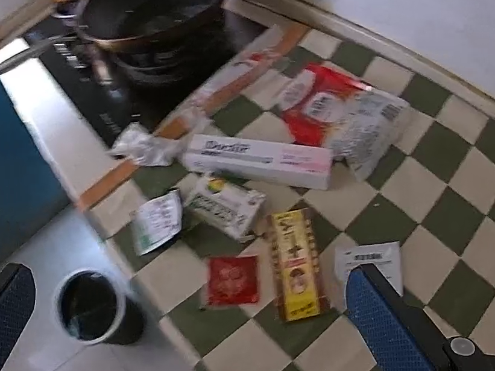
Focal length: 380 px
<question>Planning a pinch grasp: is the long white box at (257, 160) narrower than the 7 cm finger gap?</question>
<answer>yes</answer>
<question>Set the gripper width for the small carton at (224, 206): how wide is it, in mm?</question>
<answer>51 mm</answer>
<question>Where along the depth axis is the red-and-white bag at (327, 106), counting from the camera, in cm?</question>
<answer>43.6 cm</answer>
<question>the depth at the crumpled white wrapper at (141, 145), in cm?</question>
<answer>48.8 cm</answer>
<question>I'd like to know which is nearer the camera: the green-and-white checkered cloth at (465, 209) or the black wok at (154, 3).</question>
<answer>the green-and-white checkered cloth</answer>
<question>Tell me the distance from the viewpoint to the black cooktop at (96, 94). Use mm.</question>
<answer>633 mm</answer>
